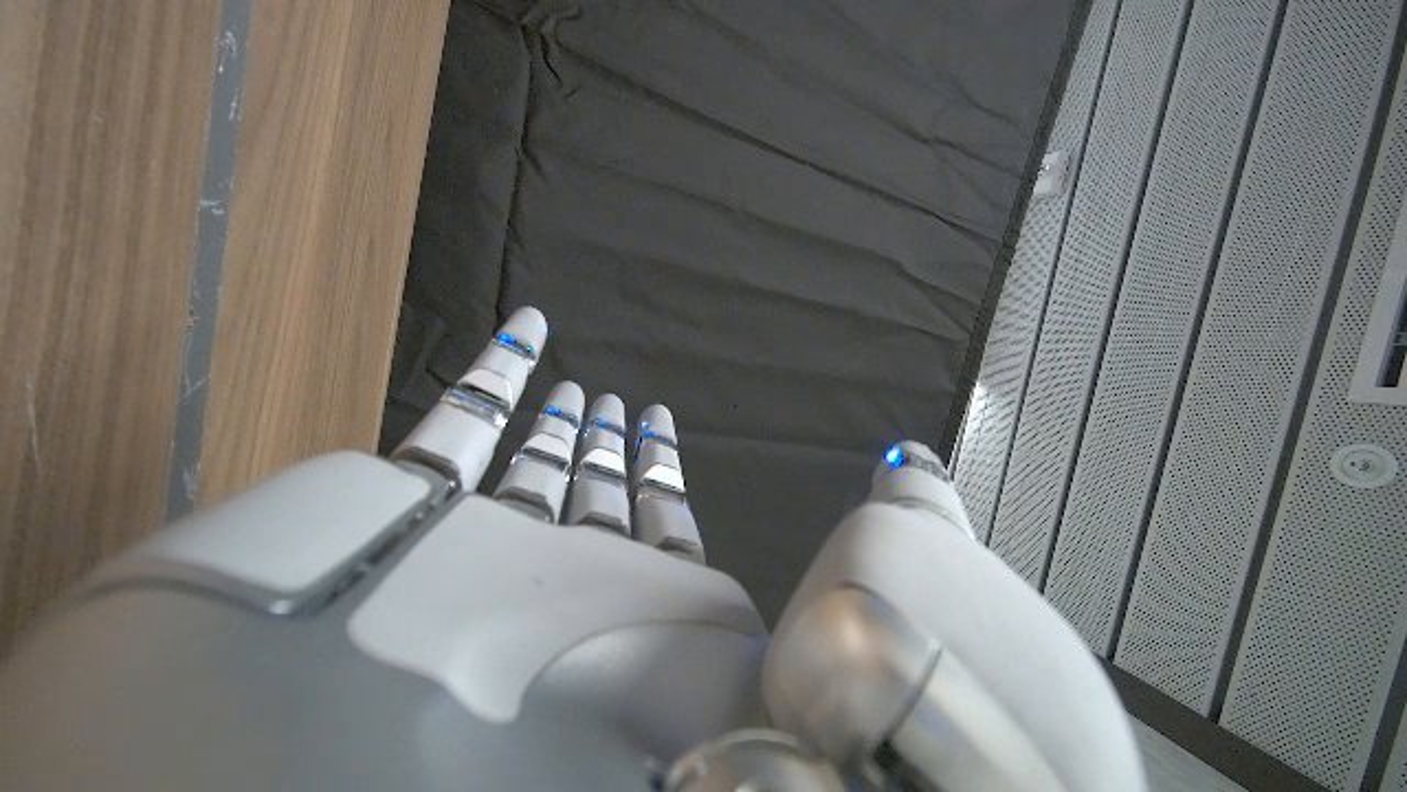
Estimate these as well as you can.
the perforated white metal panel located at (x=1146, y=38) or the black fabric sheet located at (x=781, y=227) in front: The black fabric sheet.
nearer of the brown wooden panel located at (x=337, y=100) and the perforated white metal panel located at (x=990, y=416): The brown wooden panel.
